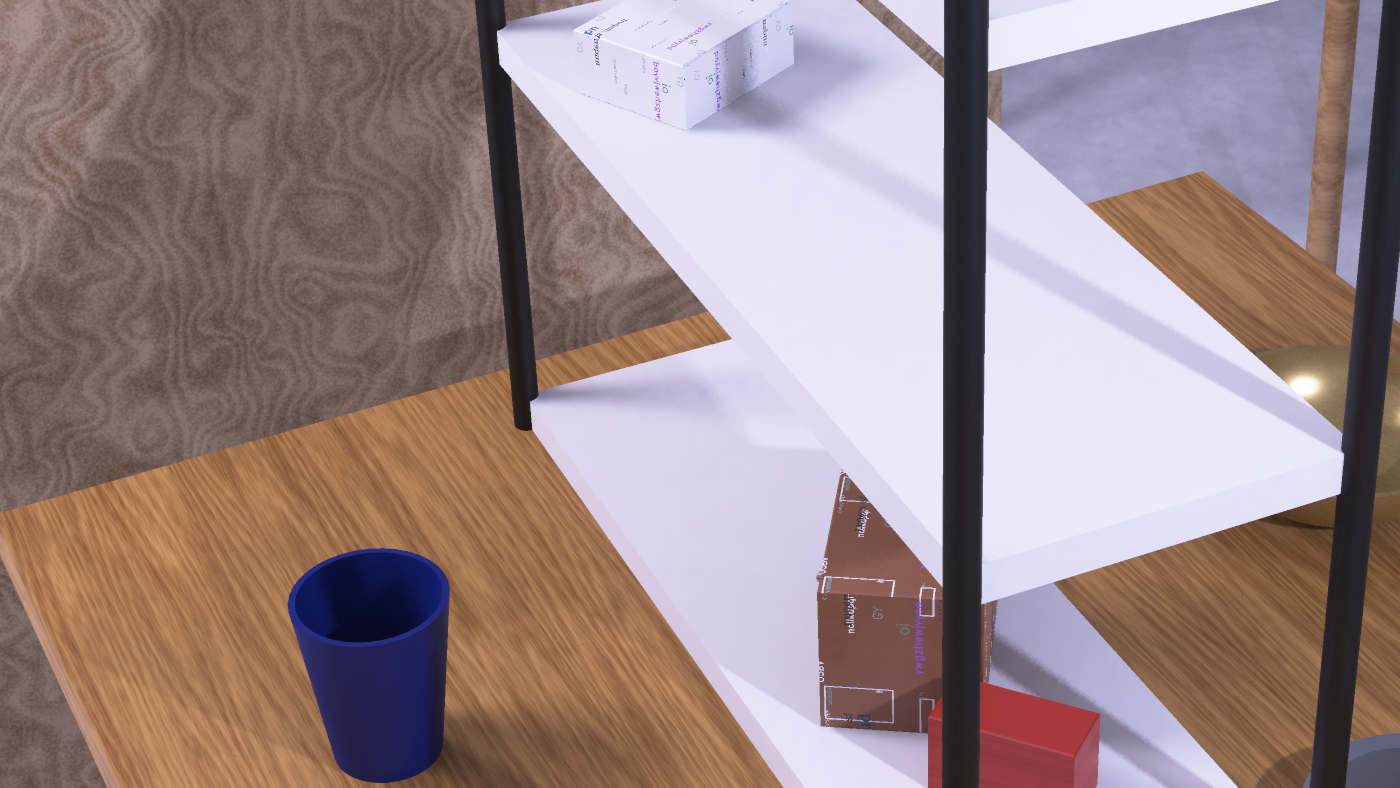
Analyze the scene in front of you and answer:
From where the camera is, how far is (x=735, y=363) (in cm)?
152.5

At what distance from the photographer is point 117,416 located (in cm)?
176.8

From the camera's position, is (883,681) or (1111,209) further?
(1111,209)

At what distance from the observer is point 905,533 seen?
106.6 cm

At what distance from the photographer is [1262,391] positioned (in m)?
1.109

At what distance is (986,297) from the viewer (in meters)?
1.173

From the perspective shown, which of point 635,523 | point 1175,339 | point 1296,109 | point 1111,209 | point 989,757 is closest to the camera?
point 1175,339

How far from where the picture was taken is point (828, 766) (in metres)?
1.259

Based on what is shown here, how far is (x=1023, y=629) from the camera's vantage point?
133.1cm

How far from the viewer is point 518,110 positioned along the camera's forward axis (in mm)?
1784

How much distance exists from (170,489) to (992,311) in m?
0.502

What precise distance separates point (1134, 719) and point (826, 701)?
13.3 centimetres

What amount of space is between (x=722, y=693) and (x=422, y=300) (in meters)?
0.563

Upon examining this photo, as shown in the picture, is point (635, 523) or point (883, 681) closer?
point (883, 681)

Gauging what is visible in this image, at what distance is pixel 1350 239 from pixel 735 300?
1800 mm

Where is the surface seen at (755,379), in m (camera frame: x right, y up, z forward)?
(0.028, 0.007, 1.511)

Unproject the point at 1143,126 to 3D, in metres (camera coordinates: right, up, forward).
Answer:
(0.460, 0.277, 3.073)
